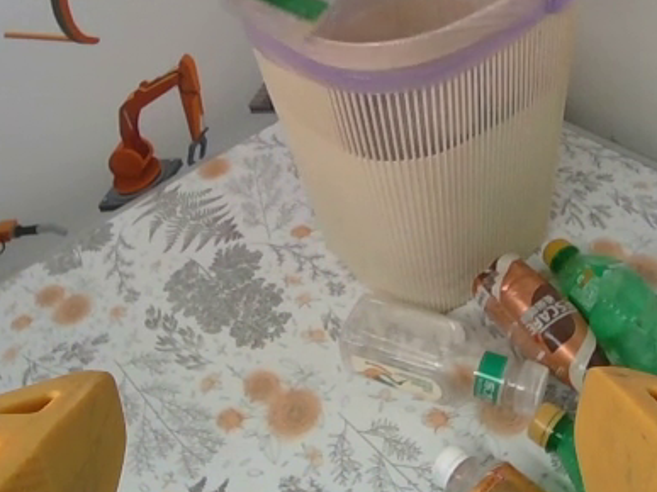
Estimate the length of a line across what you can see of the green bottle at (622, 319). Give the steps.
Physical size ≈ 6.0 cm
Opposite edges: (600, 346), (649, 289)
Size in pixels = √((649 - 600)² + (346 - 289)²) = 75 px
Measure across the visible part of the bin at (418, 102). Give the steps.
Physical size ≈ 24.0 cm
Opposite edges: (262, 70), (561, 116)
Size in pixels = √((561 - 262)² + (116 - 70)²) = 303 px
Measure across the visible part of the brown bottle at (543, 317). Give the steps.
Physical size ≈ 5.5 cm
Opposite edges: (514, 345), (564, 299)
Size in pixels = √((564 - 514)² + (345 - 299)²) = 68 px
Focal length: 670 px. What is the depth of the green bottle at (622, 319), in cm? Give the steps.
Distance = focal length · physical size / size in pixels = 670 · 6.0 / 75 = 53.6 cm
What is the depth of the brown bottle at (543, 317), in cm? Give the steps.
Distance = focal length · physical size / size in pixels = 670 · 5.5 / 68 = 54.2 cm
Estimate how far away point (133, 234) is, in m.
0.773
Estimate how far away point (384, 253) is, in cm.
56.7
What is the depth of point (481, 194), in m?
0.522
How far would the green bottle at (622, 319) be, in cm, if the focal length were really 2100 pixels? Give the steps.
Distance = focal length · physical size / size in pixels = 2100 · 6.0 / 75 = 168.0 cm
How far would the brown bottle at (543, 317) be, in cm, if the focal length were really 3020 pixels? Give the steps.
Distance = focal length · physical size / size in pixels = 3020 · 5.5 / 68 = 244.3 cm
